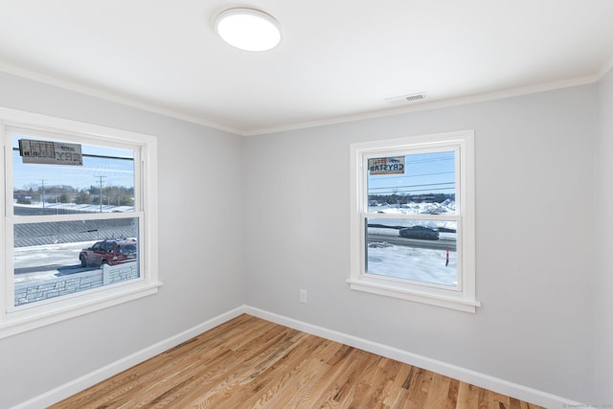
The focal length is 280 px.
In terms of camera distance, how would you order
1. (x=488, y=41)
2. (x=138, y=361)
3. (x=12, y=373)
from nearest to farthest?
(x=488, y=41) < (x=12, y=373) < (x=138, y=361)

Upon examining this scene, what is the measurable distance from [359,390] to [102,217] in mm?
2615

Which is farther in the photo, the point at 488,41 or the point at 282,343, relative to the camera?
the point at 282,343

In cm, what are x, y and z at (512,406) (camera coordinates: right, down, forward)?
(152, 149, 209)

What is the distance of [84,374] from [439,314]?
2.99 m

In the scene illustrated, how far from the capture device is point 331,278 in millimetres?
3107

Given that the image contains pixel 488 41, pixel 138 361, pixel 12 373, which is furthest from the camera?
pixel 138 361

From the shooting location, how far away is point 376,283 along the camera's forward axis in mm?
2900

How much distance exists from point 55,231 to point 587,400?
13.5 feet

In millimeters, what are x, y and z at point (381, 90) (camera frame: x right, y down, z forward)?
(606, -918, 2283)

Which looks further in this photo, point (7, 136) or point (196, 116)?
point (196, 116)

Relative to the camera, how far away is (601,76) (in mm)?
1873

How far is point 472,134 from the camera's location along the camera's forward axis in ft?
7.73

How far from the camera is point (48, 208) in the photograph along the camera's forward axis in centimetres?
217

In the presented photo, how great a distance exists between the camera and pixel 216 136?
338 cm

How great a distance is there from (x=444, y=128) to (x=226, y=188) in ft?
8.14

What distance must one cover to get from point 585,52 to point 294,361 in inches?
124

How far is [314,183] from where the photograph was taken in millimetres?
3205

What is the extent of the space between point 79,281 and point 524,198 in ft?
12.0

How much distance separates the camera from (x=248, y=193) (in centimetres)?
372

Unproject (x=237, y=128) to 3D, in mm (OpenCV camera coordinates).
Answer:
(-873, -952, 3564)

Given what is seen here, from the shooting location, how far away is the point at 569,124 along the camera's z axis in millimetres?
2037

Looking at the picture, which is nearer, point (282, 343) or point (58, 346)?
point (58, 346)
